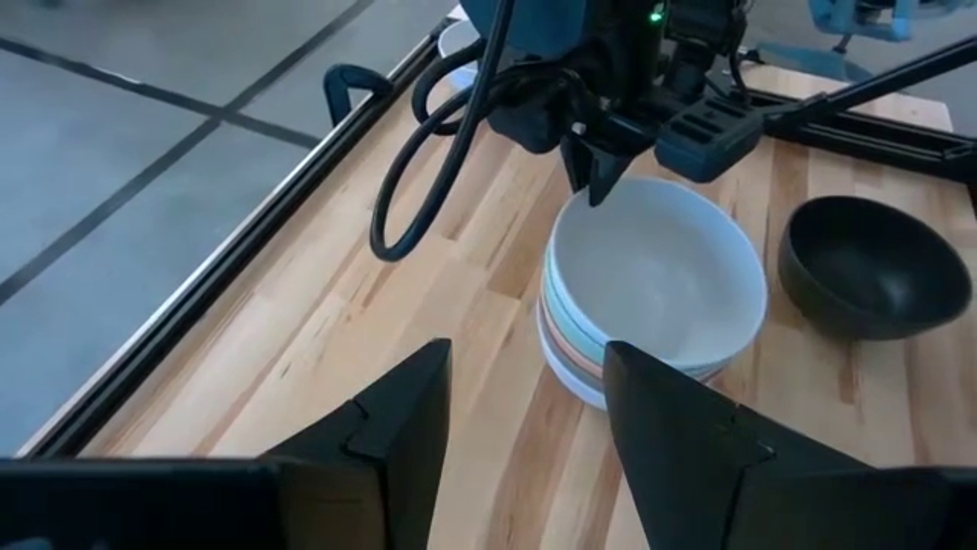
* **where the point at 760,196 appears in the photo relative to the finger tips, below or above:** Above
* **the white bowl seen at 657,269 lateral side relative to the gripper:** Right
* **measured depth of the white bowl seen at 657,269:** 15.2 inches
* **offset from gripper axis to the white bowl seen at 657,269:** Right by 4.6 inches, then down by 2.7 inches
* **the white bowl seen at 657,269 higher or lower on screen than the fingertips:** Higher
